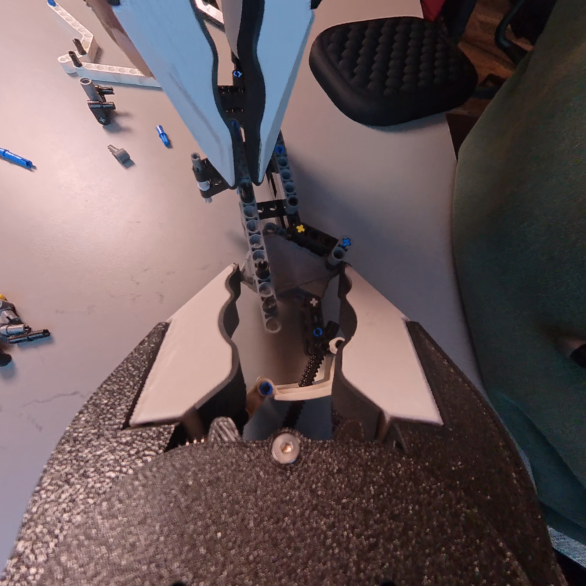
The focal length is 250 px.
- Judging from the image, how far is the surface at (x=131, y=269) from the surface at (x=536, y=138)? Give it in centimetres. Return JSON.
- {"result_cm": 27.6}
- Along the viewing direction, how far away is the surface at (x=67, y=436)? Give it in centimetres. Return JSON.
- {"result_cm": 6.0}
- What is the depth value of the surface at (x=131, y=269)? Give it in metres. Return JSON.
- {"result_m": 0.162}
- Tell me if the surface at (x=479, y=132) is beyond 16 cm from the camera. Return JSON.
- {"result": true}
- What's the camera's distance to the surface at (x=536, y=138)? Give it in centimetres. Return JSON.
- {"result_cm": 15.8}
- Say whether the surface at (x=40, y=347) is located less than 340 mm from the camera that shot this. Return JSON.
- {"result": true}
